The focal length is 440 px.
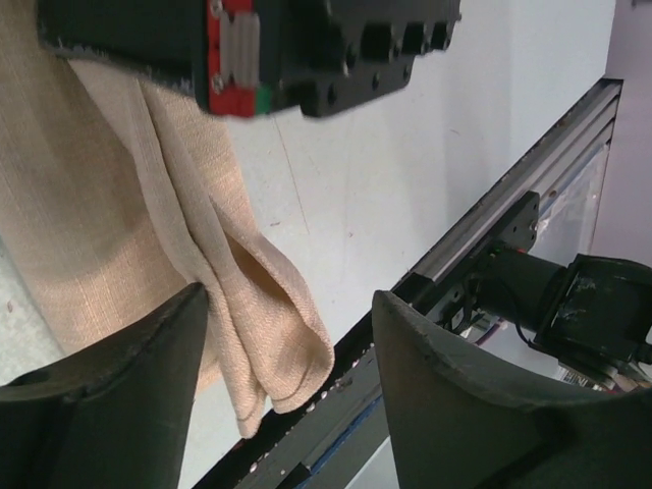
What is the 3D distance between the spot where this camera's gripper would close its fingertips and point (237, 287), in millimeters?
19

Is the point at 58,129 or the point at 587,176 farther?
the point at 587,176

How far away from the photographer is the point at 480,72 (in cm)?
32.3

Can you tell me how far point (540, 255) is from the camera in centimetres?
53.2

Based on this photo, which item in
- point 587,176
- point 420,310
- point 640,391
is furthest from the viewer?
point 587,176

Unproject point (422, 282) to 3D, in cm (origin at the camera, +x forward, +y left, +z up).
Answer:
(36.5, -7.8, -3.1)

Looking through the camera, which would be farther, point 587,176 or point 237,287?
point 587,176

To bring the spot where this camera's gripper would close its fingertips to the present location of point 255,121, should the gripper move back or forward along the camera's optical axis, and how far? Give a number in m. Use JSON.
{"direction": "forward", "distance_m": 0.052}

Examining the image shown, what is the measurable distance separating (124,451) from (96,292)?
0.348 feet

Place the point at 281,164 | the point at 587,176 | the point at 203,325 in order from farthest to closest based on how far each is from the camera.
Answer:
the point at 587,176 → the point at 281,164 → the point at 203,325

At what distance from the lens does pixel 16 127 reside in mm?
127

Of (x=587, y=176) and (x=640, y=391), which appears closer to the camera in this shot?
(x=640, y=391)

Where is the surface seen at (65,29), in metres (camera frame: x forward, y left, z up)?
(0.107, 0.067, 0.055)

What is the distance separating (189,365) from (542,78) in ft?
1.30

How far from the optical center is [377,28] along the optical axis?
2.84 inches

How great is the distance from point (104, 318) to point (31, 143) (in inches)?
2.84

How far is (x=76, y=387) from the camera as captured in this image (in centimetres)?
6.4

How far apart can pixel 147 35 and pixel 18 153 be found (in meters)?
0.07

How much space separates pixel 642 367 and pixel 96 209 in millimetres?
340

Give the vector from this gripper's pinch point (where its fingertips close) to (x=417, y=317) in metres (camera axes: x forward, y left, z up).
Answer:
(-0.032, -0.037, -0.001)

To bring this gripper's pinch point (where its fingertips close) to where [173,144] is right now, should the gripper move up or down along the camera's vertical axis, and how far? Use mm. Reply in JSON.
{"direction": "up", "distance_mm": 51}

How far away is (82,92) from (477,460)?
5.97 inches

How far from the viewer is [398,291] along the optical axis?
1.144ft

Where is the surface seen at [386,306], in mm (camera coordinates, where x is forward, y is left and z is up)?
(126, -17, -18)

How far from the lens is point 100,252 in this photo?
0.16m

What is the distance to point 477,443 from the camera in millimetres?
65

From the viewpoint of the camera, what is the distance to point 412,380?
0.10m
